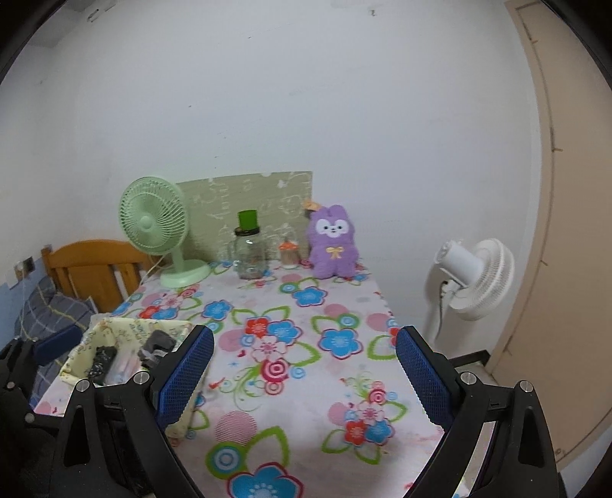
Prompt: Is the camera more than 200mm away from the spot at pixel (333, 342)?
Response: Yes

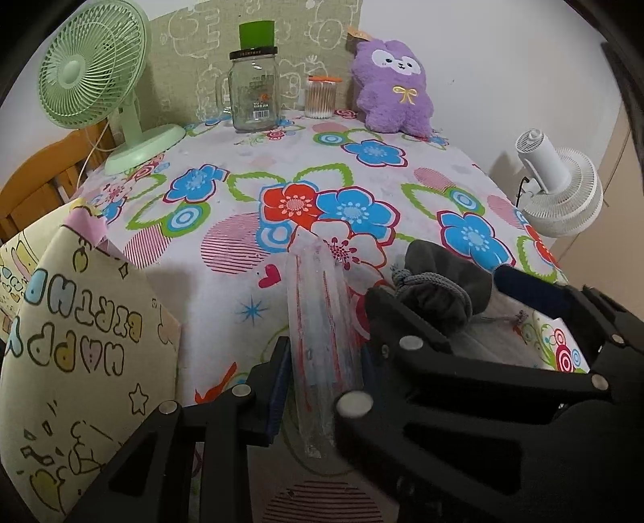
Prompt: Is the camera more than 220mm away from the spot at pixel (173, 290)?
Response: No

